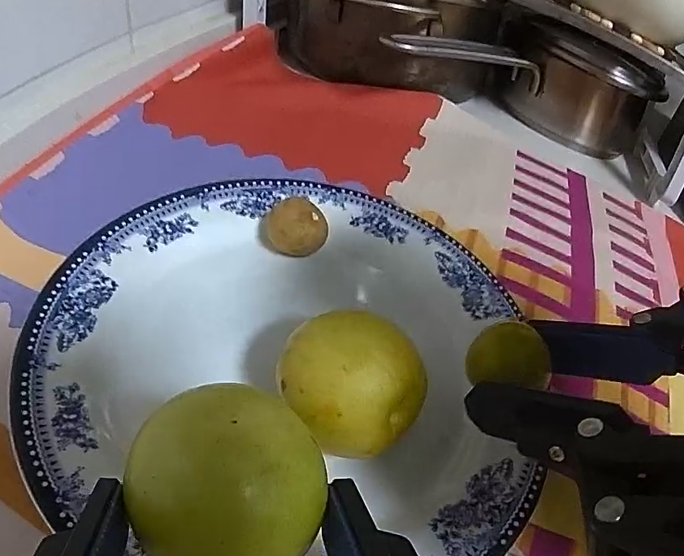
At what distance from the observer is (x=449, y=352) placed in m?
0.212

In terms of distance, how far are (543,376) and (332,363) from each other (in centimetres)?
7.3

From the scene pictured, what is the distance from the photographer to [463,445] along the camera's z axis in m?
0.180

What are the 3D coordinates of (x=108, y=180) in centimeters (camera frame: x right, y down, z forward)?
(-13.0, -6.0, 26.1)

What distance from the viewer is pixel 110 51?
0.985ft

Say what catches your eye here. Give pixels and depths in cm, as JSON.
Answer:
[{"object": "yellow fruit", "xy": [352, 385], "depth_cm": 14.8}, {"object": "small brownish fruit", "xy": [293, 227], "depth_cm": 23.0}, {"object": "large green fruit", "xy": [226, 487], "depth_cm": 8.2}, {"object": "blue-patterned plate", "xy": [100, 300], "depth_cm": 19.5}]

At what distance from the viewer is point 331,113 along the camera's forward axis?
0.363 m

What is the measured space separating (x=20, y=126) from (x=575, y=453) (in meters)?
0.302

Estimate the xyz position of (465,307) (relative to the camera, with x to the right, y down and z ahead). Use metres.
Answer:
(0.058, 0.012, 0.229)

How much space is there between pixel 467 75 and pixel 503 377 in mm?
335

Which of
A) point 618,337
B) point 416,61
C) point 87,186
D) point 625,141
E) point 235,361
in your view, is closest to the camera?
point 618,337

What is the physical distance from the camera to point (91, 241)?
213 millimetres

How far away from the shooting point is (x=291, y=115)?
35.1 cm

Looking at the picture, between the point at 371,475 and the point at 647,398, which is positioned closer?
the point at 371,475

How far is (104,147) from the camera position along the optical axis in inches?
10.98

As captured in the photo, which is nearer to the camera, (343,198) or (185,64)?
(343,198)

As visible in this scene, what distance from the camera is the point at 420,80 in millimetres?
391

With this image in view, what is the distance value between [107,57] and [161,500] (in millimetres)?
320
